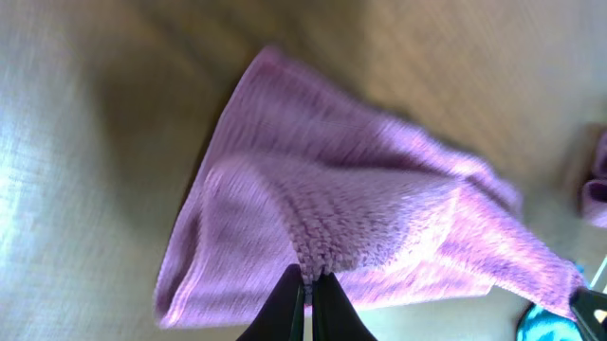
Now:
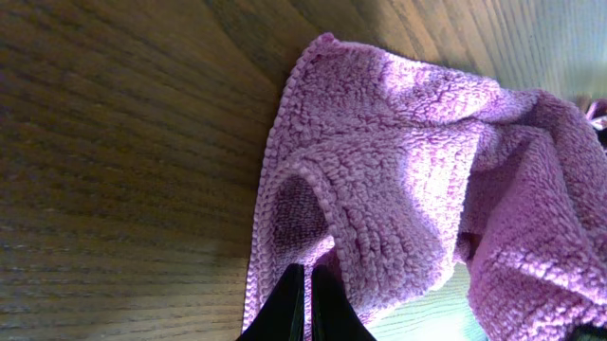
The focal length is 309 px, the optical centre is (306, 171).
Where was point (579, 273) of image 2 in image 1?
[526, 249]
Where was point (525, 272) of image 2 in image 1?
[498, 251]
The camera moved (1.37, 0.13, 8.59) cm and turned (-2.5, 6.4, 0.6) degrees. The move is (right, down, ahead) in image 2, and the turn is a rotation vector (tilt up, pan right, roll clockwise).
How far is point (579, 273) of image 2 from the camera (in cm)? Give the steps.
In image 1: (526, 249)
Lens distortion: small
Without the rotation = (526, 249) rotated by (2.5, -6.4, -0.6) degrees = (477, 228)
Shift in x = 477 − 579 = -102 px
Pixels from centre = 477 − 306 = 171 px
Depth = (focal length × move right − pixels from centre × move ahead) ÷ shift = (309 × 1.37 − 171 × 8.59) ÷ (-102) = (423.33 − 1468.89) ÷ (-102) = -1045.56 ÷ (-102) = 10.3 cm
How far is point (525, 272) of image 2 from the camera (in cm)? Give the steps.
In image 1: (498, 251)
Lens distortion: small
Without the rotation = (498, 251) rotated by (2.5, -6.4, -0.6) degrees = (452, 231)
Shift in x = 452 − 525 = -73 px
Pixels from centre = 452 − 306 = 146 px
Depth = (focal length × move right − pixels from centre × move ahead) ÷ shift = (309 × 1.37 − 146 × 8.59) ÷ (-73) = (423.33 − 1254.14) ÷ (-73) = -830.81 ÷ (-73) = 11.4 cm
